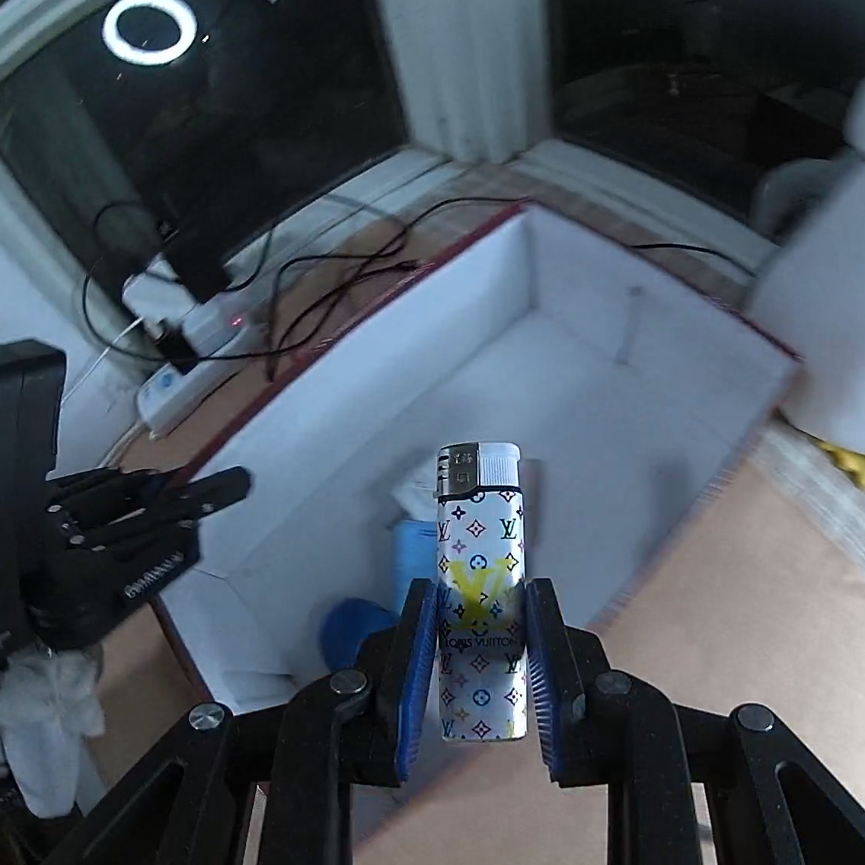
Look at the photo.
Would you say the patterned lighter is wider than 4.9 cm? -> no
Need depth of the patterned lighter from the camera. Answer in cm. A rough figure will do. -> 12 cm
